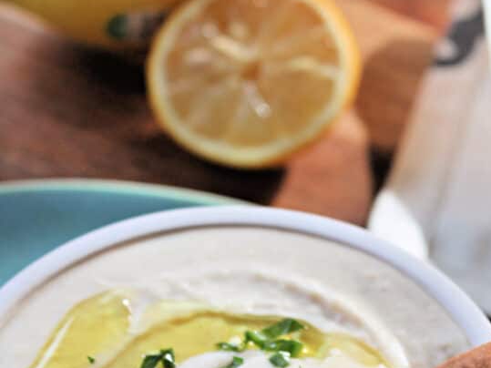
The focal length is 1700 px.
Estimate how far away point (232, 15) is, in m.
0.441
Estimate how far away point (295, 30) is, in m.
0.442
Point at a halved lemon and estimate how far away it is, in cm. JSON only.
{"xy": [251, 68], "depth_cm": 44.3}
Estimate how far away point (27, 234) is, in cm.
38.9
